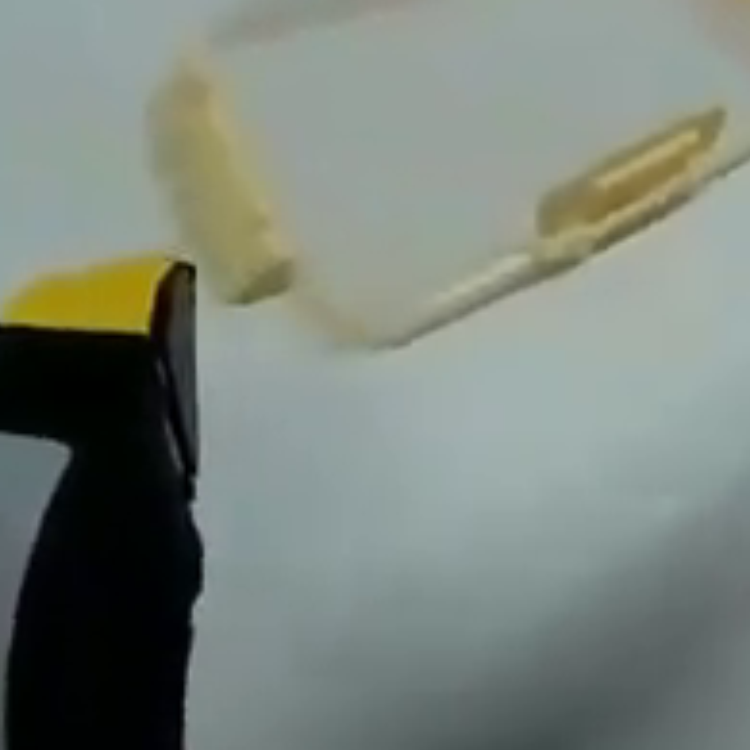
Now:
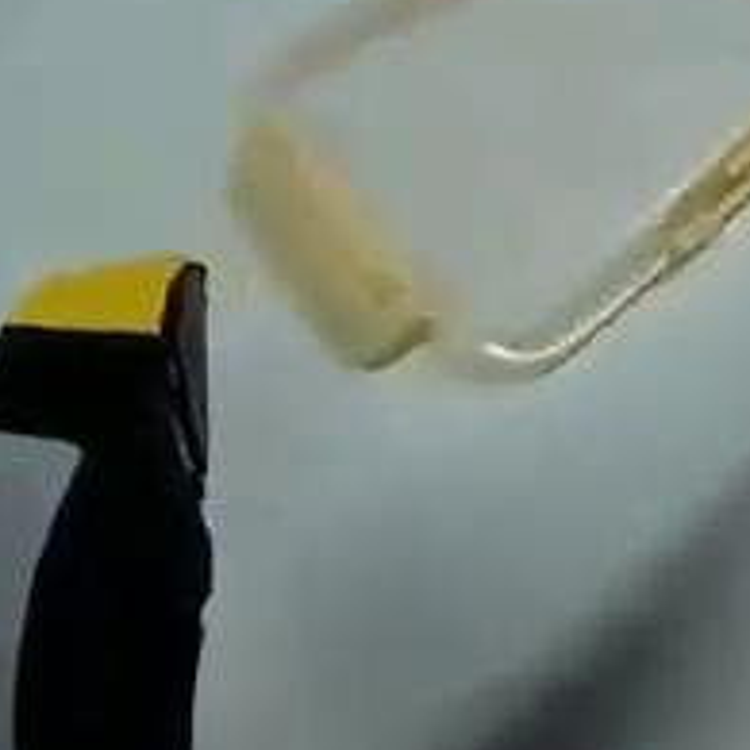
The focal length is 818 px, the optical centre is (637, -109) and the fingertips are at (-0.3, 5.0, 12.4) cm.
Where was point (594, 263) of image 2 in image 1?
[464, 256]
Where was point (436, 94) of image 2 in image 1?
[353, 77]
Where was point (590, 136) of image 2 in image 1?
[490, 139]
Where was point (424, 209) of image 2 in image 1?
[317, 174]
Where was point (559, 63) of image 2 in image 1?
[477, 69]
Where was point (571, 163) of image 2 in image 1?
[465, 160]
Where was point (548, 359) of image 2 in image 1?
[401, 333]
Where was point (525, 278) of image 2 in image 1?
[395, 256]
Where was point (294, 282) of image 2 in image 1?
[183, 213]
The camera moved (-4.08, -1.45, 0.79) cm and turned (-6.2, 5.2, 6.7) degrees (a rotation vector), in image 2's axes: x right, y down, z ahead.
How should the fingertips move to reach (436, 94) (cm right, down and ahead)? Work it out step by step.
In image 1: (353, 77)
Lens distortion: significant, but it mostly cancels in the depth
Without the rotation = (353, 77) rotated by (6.2, -5.2, -6.7) degrees = (293, 27)
Parallax in x = 293 - 436 = -143 px
Pixels from centre = 293 - 637 = -344 px
Depth = (focal length * move right - pixels from centre * move ahead) / parallax = (818 * (-4.08) - (-344) * 0.79) / (-143) = (-3337.44 - (-271.76)) / (-143) = -3065.68 / (-143) = 21.4 cm
Right of the camera: about -5.5 cm
Down from the camera: about 5.6 cm
Offset = (right, down, depth) - fingertips = (-5.5, 5.6, 21.4) - (-0.3, 5.0, 12.4) = (-5.2, 0.6, 9.0) cm
Between the fingers? no
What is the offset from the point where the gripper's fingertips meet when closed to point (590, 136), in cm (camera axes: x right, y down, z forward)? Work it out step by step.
In image 1: (490, 139)
Lens distortion: small
Without the rotation = (490, 139) rotated by (6.2, -5.2, -6.7) degrees = (442, 68)
Parallax in x = 442 - 590 = -148 px
Pixels from centre = 442 - 637 = -195 px
Depth = (focal length * move right - pixels from centre * move ahead) / parallax = (818 * (-4.08) - (-195) * 0.79) / (-148) = (-3337.44 - (-154.05)) / (-148) = -3183.39 / (-148) = 21.5 cm
Right of the camera: about -1.3 cm
Down from the camera: about 6.7 cm
Offset = (right, down, depth) - fingertips = (-1.3, 6.7, 21.5) - (-0.3, 5.0, 12.4) = (-1.0, 1.7, 9.1) cm
Between the fingers? no
